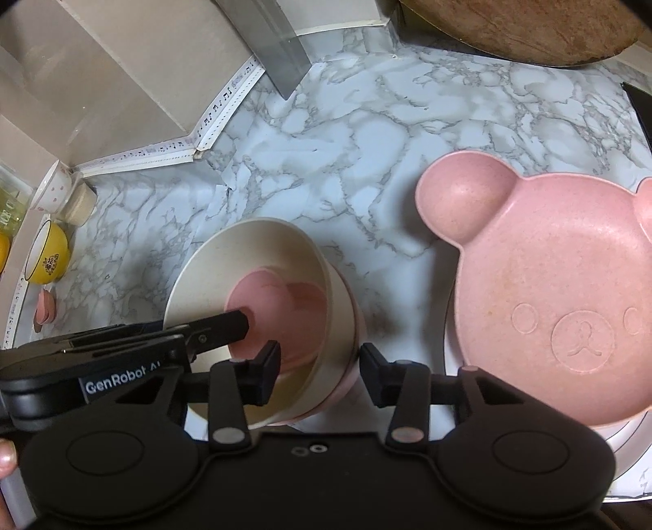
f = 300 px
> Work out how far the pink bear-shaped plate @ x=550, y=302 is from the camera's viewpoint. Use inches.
6.2 inches
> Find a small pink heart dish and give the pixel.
x=281, y=310
